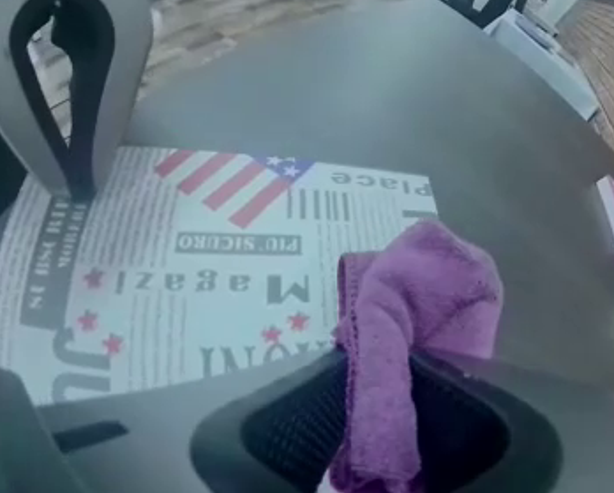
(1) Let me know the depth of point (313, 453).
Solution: I'd estimate 81 mm.
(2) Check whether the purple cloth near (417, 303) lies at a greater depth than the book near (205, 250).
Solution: no
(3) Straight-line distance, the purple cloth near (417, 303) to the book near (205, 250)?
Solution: About 98 mm.
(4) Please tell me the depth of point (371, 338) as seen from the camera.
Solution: Estimated at 97 mm.
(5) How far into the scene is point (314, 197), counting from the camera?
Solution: That's 148 mm.
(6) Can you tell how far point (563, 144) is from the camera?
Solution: Roughly 319 mm from the viewpoint.
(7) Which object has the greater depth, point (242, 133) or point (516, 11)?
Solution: That's point (516, 11).
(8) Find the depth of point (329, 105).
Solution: 226 mm from the camera.
